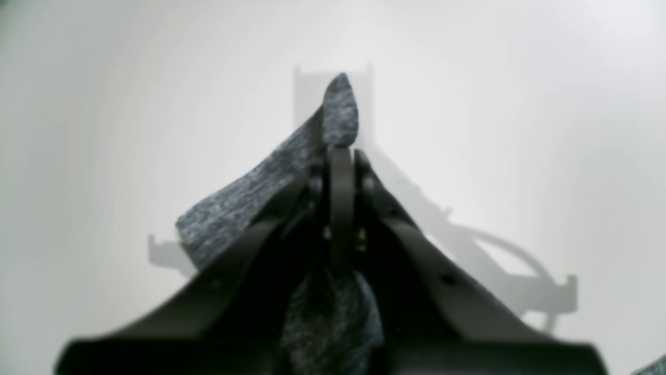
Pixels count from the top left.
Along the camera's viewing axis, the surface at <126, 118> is 6.1 inches out.
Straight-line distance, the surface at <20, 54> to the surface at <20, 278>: 5.1 inches.
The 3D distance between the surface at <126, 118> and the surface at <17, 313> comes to 4.9 inches.
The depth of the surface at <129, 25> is 6.1 inches.
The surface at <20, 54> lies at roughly 6.3 inches from the camera.
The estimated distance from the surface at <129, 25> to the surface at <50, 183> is 3.9 inches.
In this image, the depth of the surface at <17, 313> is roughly 6.1 inches.
